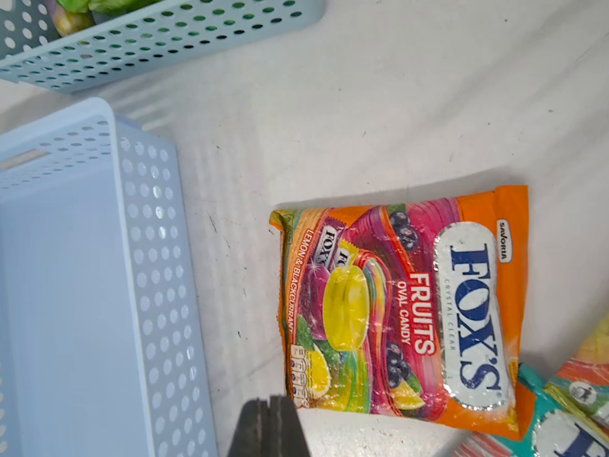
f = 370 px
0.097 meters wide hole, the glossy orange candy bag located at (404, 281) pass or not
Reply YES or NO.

NO

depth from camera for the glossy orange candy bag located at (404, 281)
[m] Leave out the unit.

0.236

